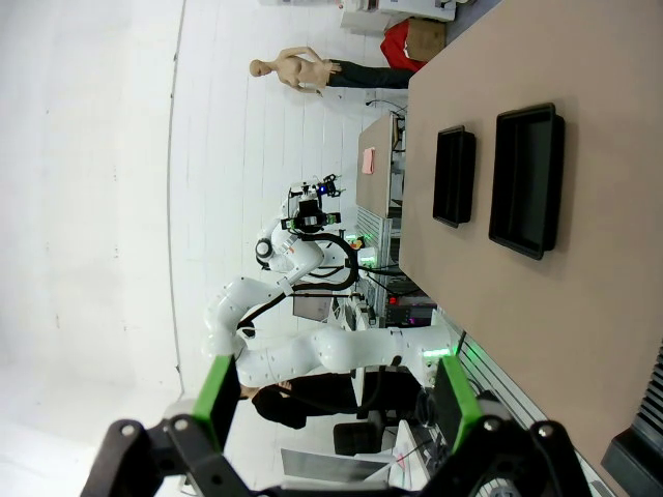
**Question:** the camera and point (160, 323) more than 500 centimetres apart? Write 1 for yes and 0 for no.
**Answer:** 0

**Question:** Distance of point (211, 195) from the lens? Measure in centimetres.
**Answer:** about 343.7 centimetres

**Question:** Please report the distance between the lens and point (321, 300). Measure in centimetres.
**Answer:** about 330.9 centimetres

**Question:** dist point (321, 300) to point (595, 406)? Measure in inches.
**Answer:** about 119.6 inches

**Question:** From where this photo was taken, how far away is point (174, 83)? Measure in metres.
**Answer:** about 3.146 metres

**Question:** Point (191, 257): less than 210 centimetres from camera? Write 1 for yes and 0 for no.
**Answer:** 0

